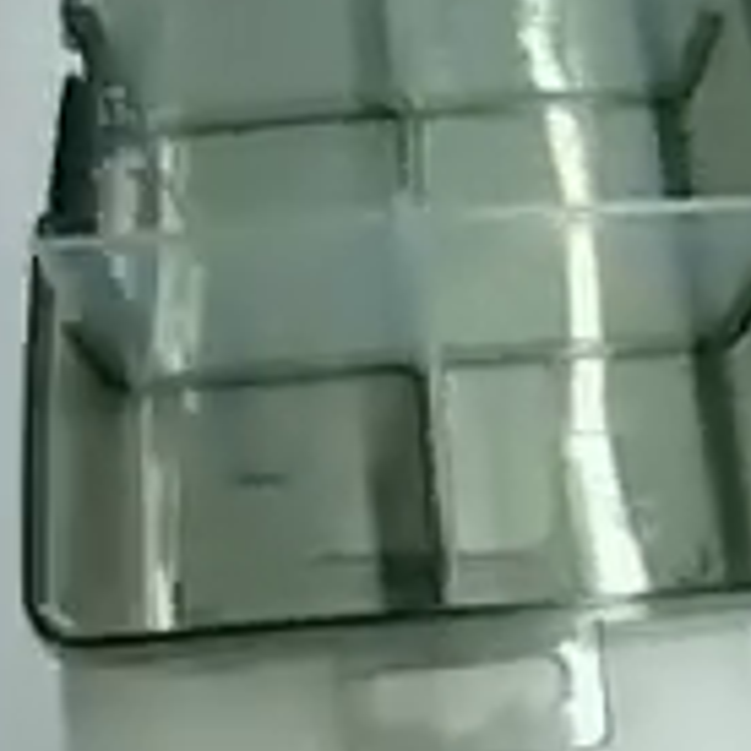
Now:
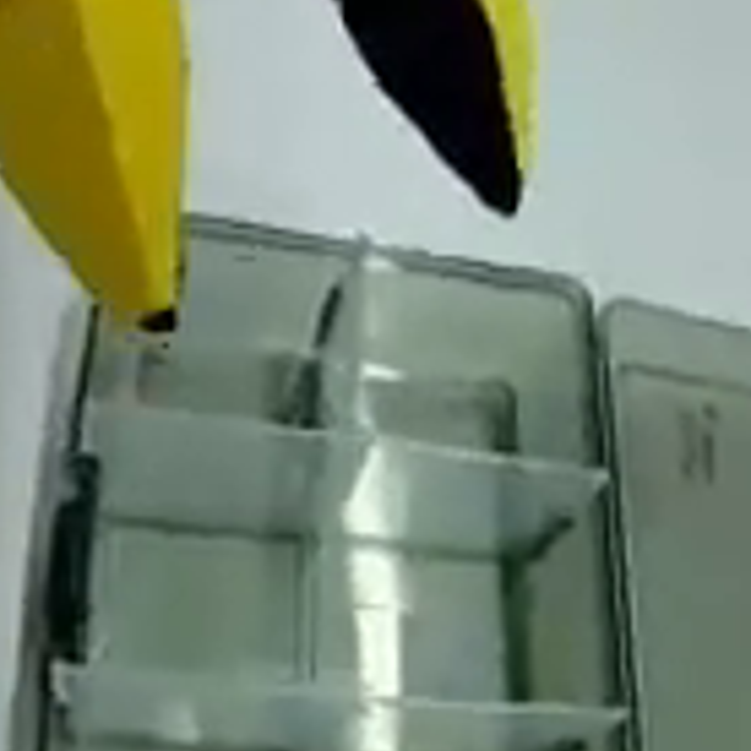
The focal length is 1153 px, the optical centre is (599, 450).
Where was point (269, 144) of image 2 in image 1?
out of view
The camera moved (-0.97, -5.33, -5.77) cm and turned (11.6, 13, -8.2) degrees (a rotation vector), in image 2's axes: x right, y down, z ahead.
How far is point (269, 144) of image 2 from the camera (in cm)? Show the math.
Match in image 1: out of view, so can't triangulate
Estimated depth ≈ 31.7 cm
